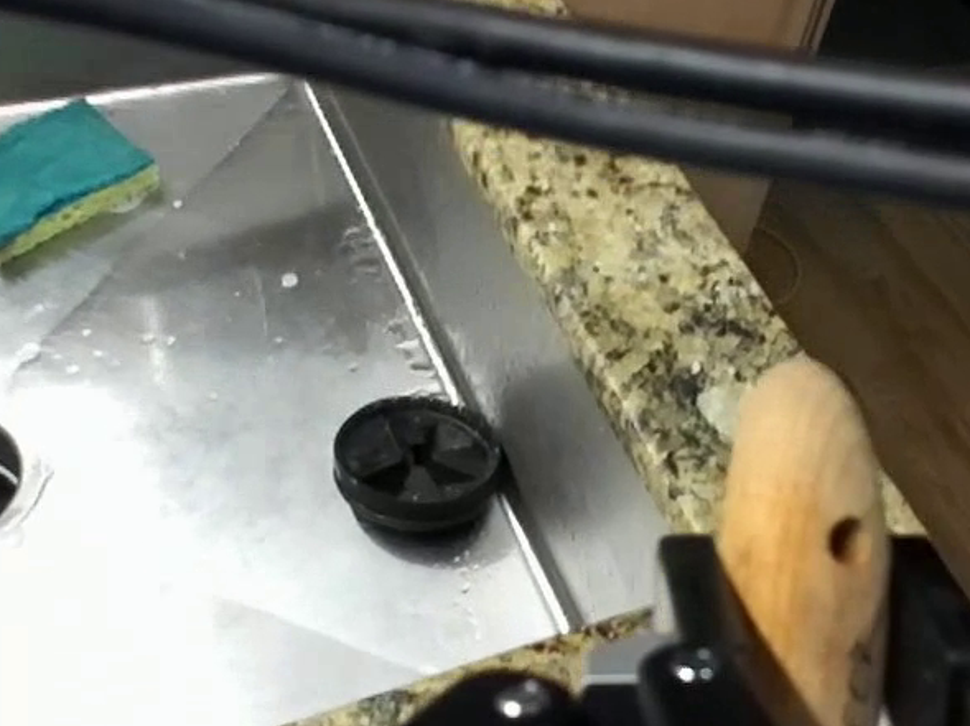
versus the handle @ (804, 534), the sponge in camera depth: farther
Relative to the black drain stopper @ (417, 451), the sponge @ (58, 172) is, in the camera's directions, 217 mm to the left, 165 mm up and 74 mm forward.
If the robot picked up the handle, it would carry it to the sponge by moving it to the left in the frame.
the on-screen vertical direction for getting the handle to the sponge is up
